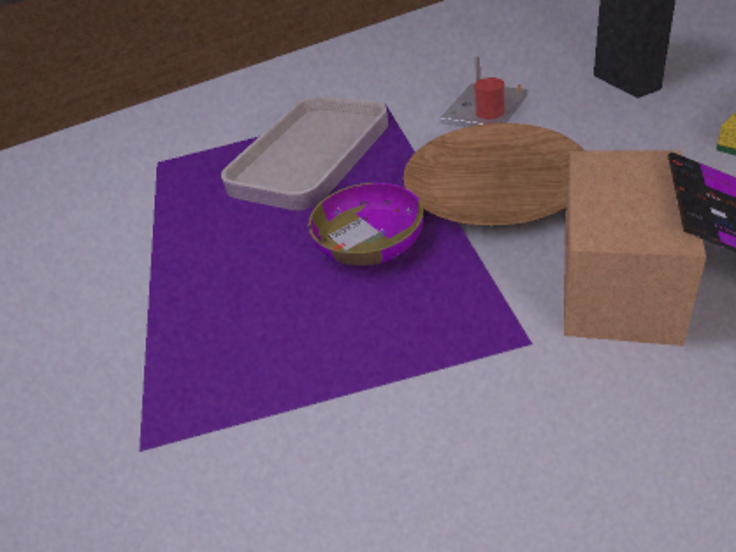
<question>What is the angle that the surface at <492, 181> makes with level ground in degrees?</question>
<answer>0</answer>
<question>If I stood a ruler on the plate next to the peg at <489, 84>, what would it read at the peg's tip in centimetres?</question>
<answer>4</answer>
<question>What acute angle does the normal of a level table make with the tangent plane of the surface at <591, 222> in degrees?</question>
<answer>90</answer>
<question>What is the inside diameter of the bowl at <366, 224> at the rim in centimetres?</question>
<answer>10</answer>
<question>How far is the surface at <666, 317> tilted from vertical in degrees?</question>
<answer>0</answer>
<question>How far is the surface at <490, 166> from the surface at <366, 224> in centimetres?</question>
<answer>15</answer>
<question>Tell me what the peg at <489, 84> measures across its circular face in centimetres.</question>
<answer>3</answer>
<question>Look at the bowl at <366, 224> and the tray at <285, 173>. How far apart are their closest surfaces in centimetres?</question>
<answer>4</answer>
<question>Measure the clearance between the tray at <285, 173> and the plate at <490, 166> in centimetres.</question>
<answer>7</answer>
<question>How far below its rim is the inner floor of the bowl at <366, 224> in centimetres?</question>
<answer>2</answer>
